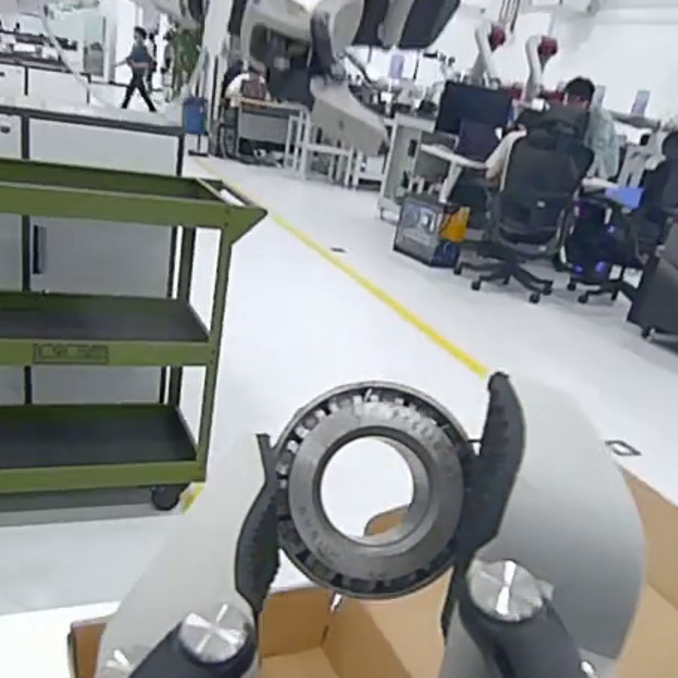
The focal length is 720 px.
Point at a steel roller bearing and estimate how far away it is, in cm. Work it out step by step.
Location: (402, 557)
Edges: (373, 384), (373, 598)
Apparent size = 598 − 384 = 214 px
Physical size ≈ 3.6 cm
Distance from the camera = focal length × physical size ÷ apparent size = 720 × 3.6 ÷ 214 = 12.1 cm
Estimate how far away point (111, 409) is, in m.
1.884
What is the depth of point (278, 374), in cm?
245.3
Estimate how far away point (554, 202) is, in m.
3.557
